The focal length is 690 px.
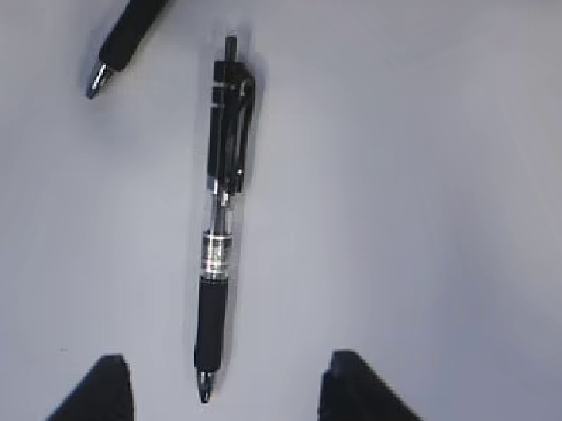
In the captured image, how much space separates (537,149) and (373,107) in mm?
57

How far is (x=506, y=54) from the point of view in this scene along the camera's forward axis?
0.243 m

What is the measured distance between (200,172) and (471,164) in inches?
3.96

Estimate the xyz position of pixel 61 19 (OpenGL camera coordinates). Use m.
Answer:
(-0.087, 0.076, -0.271)

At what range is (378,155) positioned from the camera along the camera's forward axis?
0.257 metres

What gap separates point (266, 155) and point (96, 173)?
7.3cm

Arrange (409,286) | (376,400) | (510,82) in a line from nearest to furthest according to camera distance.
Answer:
(376,400)
(510,82)
(409,286)

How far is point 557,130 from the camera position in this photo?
9.60 inches

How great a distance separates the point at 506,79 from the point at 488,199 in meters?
0.041

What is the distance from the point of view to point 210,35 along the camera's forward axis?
0.261 meters

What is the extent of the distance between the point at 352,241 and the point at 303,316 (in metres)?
0.037

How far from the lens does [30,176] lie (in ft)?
0.945

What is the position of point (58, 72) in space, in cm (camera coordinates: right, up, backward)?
(-9.0, 5.6, -27.6)

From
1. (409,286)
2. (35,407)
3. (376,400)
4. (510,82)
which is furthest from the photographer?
(35,407)

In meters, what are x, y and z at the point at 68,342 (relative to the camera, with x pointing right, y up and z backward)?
(-0.095, -0.059, -0.301)

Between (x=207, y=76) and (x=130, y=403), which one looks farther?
(x=207, y=76)

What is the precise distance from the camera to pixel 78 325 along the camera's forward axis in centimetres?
29.8

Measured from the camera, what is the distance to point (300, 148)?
0.262m

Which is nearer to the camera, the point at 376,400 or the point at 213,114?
the point at 376,400

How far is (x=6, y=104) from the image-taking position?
28.3 cm

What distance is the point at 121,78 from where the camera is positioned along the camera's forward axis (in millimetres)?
271

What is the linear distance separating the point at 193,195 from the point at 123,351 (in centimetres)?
7.9

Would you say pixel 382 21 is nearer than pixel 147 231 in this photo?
Yes
